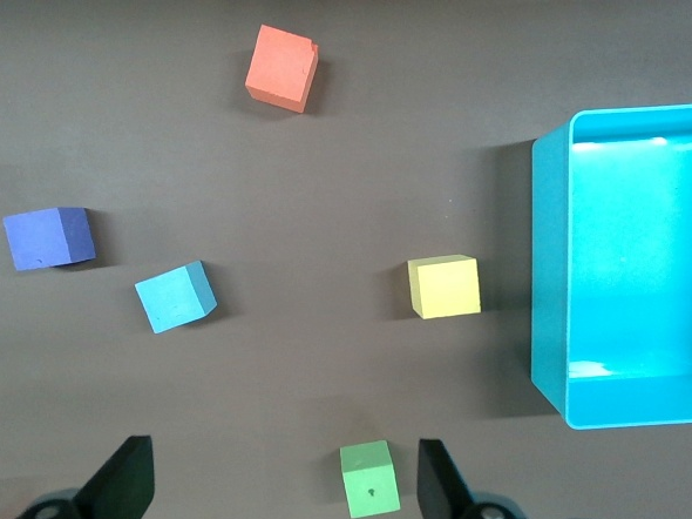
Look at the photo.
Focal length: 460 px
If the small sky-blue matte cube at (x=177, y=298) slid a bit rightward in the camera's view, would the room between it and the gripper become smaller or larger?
Smaller

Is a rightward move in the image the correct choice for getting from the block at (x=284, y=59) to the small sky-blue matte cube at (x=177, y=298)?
No

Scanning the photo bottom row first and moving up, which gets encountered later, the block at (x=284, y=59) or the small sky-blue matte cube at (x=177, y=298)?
The block

